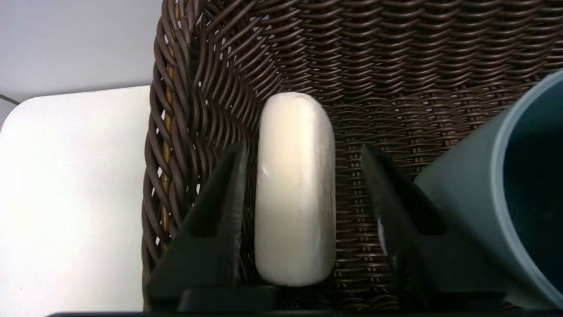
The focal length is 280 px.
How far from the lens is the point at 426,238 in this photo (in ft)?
0.275

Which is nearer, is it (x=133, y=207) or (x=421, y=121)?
(x=421, y=121)

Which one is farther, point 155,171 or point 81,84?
point 81,84

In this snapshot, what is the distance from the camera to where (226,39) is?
13.7 cm

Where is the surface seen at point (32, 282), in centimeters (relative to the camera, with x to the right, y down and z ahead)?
(-18.5, 9.1, 20.9)

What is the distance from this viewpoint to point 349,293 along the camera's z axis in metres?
0.165

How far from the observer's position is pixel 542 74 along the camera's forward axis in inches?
7.17

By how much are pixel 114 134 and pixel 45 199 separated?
7.5 centimetres

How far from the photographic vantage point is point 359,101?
0.197 meters

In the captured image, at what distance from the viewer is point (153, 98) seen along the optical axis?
0.108m

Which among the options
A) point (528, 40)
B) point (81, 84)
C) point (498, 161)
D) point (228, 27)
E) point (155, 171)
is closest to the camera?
point (498, 161)

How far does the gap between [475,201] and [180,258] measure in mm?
86

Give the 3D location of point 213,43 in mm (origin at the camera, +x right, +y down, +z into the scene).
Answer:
(-31, -54, 130)

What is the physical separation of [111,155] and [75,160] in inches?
1.32

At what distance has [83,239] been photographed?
214 millimetres

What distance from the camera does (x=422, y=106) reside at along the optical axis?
0.623 feet

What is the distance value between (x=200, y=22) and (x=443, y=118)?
0.521 ft

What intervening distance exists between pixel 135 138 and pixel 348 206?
0.583 feet

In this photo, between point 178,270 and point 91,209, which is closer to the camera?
point 178,270

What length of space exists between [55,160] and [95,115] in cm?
5.0

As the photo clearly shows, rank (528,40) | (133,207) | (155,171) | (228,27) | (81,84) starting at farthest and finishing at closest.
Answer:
(81,84) → (133,207) → (528,40) → (228,27) → (155,171)

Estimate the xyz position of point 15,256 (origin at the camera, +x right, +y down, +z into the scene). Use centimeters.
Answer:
(-20.6, 7.4, 21.8)

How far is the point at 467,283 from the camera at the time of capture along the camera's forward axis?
70 mm
